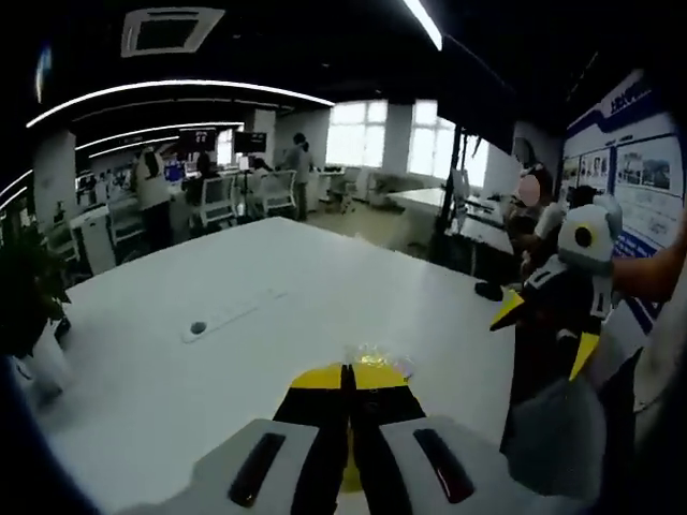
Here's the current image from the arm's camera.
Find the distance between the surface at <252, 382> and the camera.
0.31 metres
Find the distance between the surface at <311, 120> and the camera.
5.36 metres
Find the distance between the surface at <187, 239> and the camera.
2.47 metres
